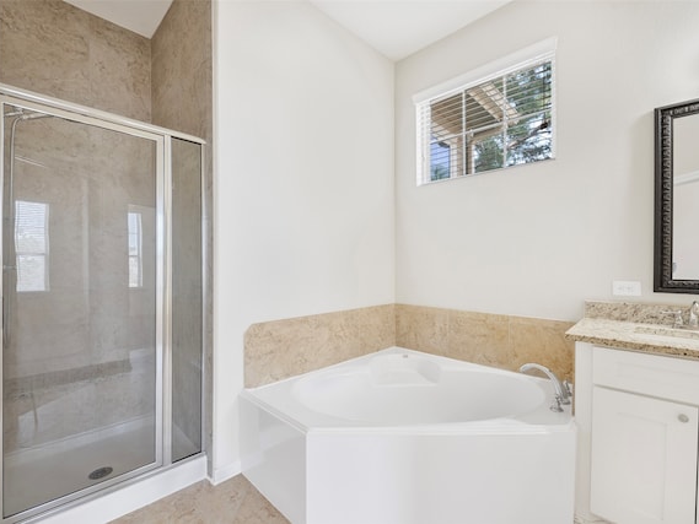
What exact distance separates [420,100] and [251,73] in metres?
1.38

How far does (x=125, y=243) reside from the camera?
6.03 ft

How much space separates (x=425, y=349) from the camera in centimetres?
265

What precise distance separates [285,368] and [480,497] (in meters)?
1.23

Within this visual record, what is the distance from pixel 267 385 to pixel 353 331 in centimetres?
75

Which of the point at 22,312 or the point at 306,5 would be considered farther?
the point at 306,5

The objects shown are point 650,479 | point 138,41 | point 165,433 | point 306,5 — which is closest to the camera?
point 650,479

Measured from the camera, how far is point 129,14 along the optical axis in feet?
8.23

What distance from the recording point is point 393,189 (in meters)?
2.87

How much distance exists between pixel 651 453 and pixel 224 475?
2.03 meters

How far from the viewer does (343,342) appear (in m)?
2.45

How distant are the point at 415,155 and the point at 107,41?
8.19 ft

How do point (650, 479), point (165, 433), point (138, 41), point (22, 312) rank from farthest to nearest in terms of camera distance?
point (138, 41)
point (165, 433)
point (22, 312)
point (650, 479)

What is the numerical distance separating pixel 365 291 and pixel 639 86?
2029 millimetres

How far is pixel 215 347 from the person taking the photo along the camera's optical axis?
73.3 inches

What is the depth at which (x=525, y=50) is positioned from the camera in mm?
2117

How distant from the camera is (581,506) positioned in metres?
1.47

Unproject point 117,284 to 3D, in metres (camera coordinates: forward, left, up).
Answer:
(1.85, 1.25, -0.12)

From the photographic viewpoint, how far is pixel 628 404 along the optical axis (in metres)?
1.36

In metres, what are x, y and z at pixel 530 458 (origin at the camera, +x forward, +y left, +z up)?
(1.42, -0.77, -0.84)

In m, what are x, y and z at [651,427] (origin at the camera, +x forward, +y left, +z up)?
(1.30, -1.20, -0.66)

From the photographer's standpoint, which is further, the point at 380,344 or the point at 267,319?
the point at 380,344

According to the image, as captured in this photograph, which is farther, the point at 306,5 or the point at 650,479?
the point at 306,5
